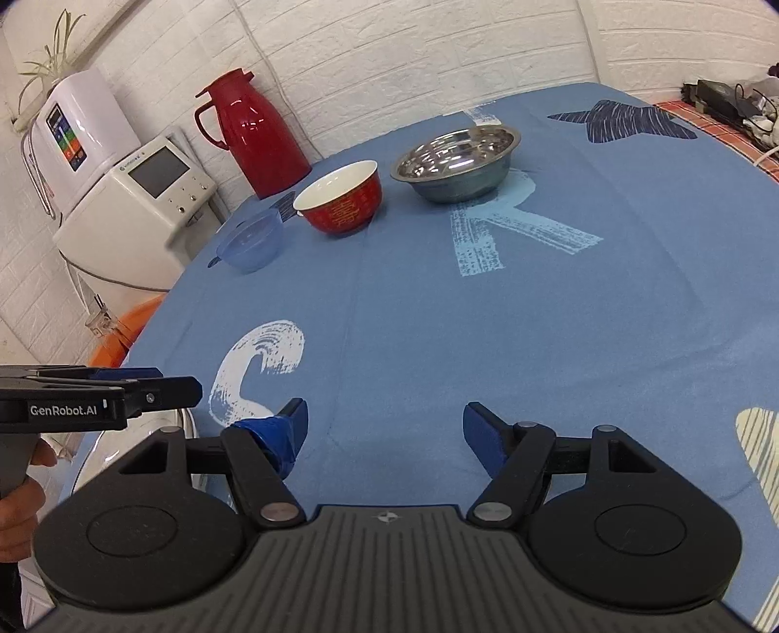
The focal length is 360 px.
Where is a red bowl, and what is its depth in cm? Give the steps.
Location: (344, 198)
Endpoints: (306, 219), (380, 182)
Apparent size = sqrt((380 - 306)**2 + (219 - 182)**2) = 83 px
Actual size ~ 9.1 cm
Depth = focal length * actual size / apparent size = 360 * 9.1 / 83 = 39.5 cm
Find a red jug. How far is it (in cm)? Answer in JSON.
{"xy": [258, 137], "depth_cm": 65.8}
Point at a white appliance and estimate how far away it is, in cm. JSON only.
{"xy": [131, 238], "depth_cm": 68.4}
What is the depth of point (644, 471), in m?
0.06
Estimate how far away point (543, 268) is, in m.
0.25
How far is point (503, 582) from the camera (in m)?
0.04
